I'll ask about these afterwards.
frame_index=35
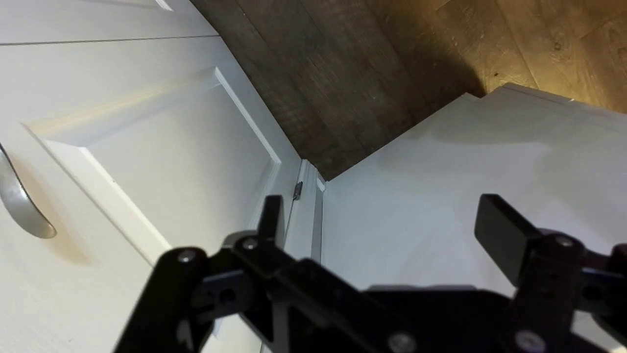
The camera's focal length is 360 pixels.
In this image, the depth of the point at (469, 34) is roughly one hundred six centimetres.
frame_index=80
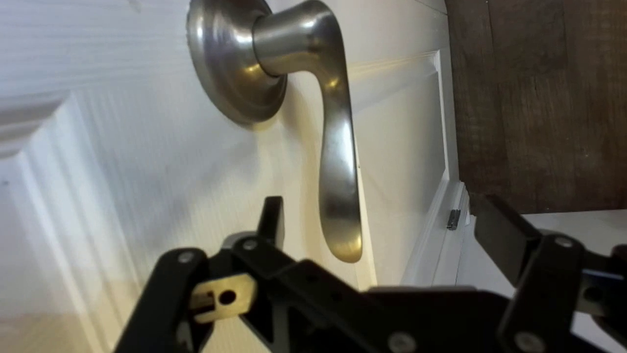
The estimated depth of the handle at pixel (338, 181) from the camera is sixteen centimetres.
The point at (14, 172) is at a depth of nine centimetres.
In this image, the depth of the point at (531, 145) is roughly ninety-five centimetres.
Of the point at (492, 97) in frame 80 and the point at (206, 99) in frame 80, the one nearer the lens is the point at (206, 99) in frame 80.
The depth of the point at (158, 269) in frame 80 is ten centimetres.
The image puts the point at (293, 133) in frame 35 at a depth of one hundred eighteen centimetres.
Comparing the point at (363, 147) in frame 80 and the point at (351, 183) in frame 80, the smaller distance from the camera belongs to the point at (351, 183) in frame 80.
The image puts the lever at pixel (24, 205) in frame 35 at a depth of twenty-four centimetres.
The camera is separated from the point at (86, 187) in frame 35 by thirty-six centimetres.
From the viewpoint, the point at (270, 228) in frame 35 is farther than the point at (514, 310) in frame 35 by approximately five centimetres.
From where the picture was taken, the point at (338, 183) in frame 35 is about one hundred eighteen centimetres away.
